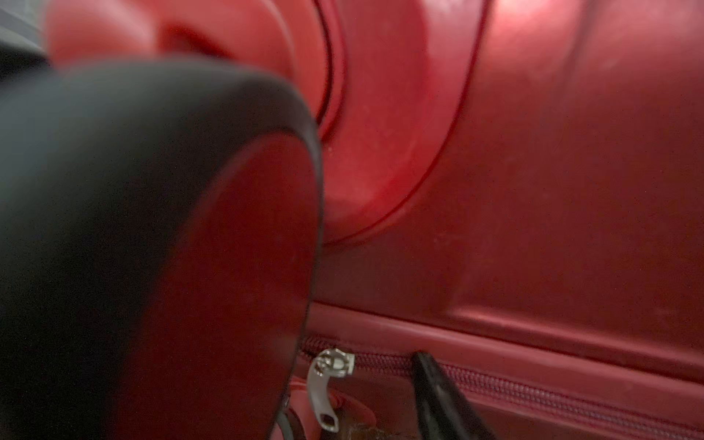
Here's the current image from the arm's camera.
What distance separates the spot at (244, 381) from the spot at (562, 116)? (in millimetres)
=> around 121 millimetres
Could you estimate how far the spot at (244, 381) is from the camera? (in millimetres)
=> around 88 millimetres
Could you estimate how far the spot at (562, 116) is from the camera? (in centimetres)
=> around 6.0 centimetres
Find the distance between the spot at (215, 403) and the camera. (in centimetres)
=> around 7.8 centimetres
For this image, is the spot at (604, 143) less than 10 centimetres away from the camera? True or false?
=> true
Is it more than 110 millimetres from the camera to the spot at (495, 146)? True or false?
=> false
